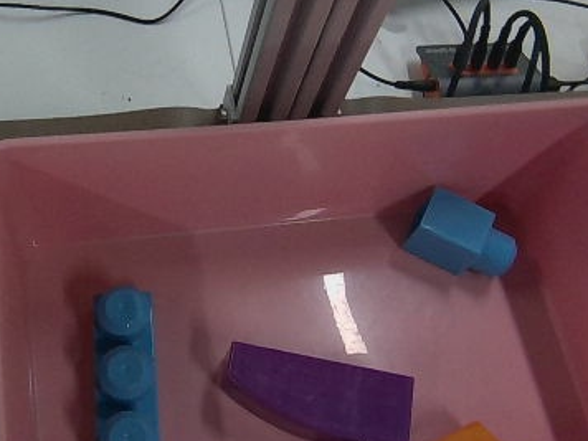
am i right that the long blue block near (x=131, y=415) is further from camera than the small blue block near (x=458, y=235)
no
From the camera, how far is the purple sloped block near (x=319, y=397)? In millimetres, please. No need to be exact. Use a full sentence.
The purple sloped block near (x=319, y=397) appears at a camera distance of 387 millimetres.
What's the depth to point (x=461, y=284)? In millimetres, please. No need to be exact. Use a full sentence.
From where the picture was taken, point (x=461, y=284) is about 472 millimetres away.
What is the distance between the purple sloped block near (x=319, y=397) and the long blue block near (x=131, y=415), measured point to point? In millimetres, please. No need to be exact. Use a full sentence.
Measured in 3D, the distance from the purple sloped block near (x=319, y=397) to the long blue block near (x=131, y=415) is 94 millimetres.
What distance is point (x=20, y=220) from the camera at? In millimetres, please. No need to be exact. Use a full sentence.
The distance between the lens and point (x=20, y=220) is 383 millimetres.
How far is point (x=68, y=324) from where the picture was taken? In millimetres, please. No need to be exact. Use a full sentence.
Point (x=68, y=324) sits 407 millimetres from the camera.
